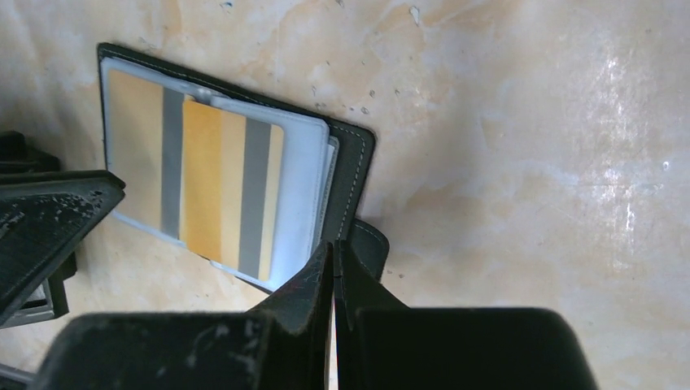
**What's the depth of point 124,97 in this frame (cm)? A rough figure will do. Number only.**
19

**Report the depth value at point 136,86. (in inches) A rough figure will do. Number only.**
7

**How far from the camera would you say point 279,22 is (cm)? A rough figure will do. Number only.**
15

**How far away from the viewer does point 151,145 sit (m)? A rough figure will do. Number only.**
0.19

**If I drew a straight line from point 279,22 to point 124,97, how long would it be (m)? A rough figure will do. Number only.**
0.10

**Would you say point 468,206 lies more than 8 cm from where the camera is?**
Yes

